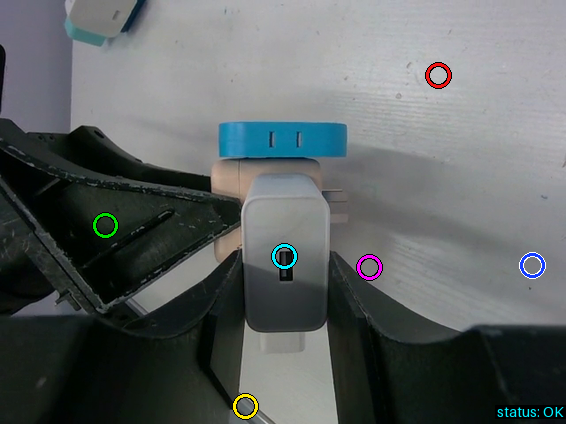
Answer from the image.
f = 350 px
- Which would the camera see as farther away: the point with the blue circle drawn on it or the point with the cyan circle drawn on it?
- the point with the blue circle drawn on it
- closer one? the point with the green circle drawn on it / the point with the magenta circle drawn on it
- the point with the green circle drawn on it
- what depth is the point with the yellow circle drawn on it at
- 33.4 cm
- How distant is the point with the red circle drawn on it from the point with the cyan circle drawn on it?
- 15.3 cm
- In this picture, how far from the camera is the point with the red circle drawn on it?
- 20.2 cm
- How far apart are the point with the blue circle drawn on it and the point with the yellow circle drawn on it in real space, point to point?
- 27.9 cm
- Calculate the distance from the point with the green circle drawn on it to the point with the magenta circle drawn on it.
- 16.5 cm
